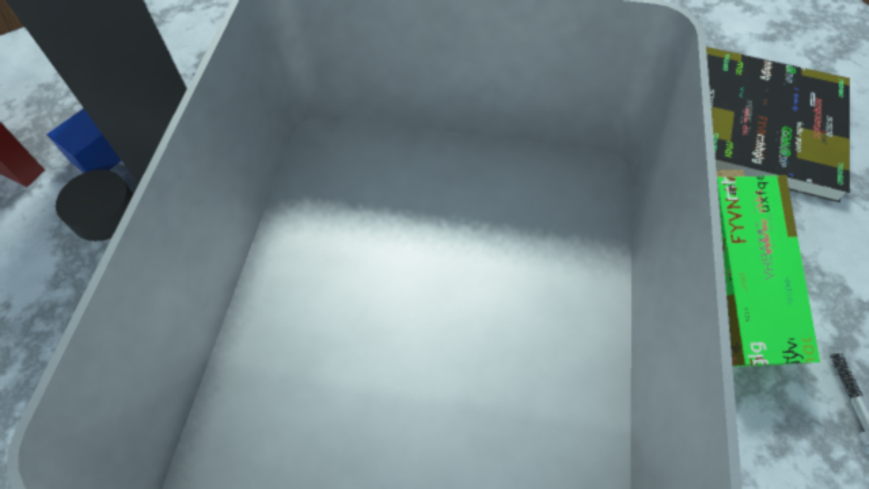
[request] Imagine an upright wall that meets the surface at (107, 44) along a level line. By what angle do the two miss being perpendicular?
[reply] 90 degrees
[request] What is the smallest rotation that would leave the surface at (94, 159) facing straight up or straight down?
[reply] 90 degrees
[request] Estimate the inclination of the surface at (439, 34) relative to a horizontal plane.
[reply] 90 degrees
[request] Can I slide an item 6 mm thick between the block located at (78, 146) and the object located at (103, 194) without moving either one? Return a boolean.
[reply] True
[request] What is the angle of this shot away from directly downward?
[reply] 30 degrees
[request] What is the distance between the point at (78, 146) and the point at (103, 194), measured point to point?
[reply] 54 mm
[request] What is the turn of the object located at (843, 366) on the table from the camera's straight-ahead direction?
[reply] 7 degrees
